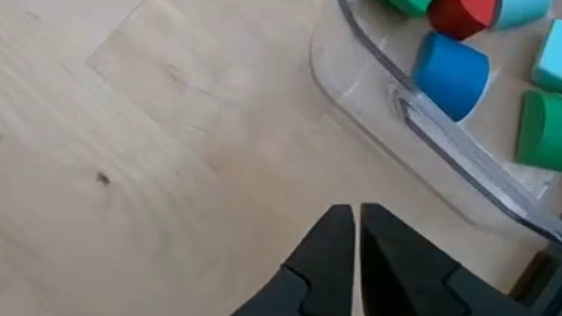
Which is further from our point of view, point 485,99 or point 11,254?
point 485,99

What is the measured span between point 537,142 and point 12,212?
0.25 metres

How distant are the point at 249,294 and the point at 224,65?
0.357 ft

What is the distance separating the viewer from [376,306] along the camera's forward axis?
0.09m

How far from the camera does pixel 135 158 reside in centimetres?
23.1

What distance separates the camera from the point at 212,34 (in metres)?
0.24

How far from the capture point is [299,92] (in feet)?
0.79

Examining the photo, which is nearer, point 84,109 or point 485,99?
point 84,109

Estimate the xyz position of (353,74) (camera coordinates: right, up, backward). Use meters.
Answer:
(0.037, 0.042, -0.244)

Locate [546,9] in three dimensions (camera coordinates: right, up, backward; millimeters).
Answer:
(136, 76, -241)

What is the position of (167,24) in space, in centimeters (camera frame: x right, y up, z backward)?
(-5.4, 6.3, -23.5)

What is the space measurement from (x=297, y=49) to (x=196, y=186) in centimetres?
8.3

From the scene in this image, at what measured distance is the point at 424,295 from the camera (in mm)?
66

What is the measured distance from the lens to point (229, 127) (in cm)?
23.7

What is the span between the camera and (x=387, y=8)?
0.25 meters

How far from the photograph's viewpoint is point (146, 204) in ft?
0.76

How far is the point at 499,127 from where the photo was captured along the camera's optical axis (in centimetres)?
25.3

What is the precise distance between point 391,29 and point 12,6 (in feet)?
0.59

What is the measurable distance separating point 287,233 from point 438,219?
78mm

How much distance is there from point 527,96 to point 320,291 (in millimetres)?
227

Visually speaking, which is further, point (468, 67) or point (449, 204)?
point (449, 204)
